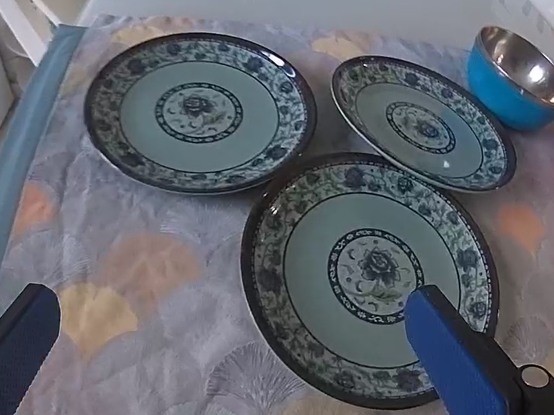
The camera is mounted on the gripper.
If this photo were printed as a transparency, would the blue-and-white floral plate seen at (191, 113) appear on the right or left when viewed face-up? left
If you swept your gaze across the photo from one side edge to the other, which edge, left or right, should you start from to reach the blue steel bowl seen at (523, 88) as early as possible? right
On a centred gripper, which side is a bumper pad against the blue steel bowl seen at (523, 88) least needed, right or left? left
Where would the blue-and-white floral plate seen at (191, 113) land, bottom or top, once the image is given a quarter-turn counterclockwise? bottom
